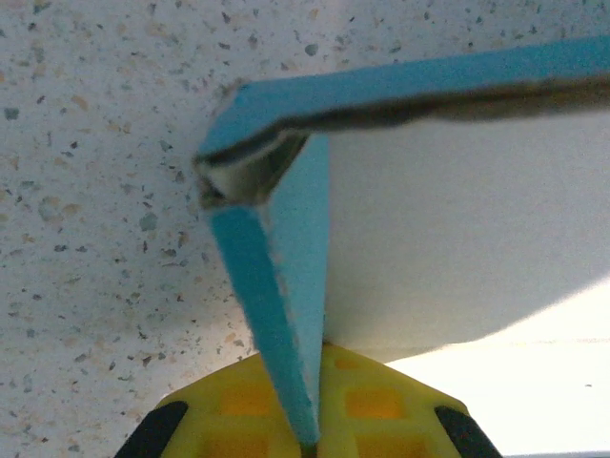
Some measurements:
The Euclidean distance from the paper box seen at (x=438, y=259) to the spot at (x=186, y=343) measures 76 millimetres.
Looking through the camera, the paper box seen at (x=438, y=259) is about 104 millimetres away.
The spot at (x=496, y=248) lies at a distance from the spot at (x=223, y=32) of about 94 millimetres.
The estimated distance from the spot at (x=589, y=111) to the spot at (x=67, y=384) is 158 millimetres.
